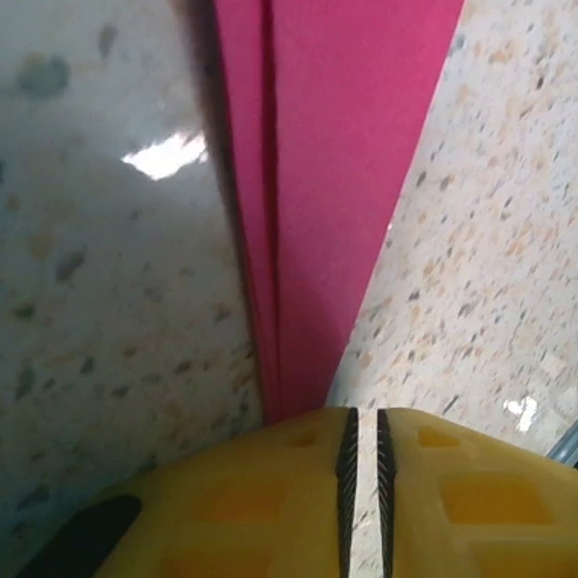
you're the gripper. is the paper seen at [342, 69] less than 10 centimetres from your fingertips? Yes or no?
Yes.
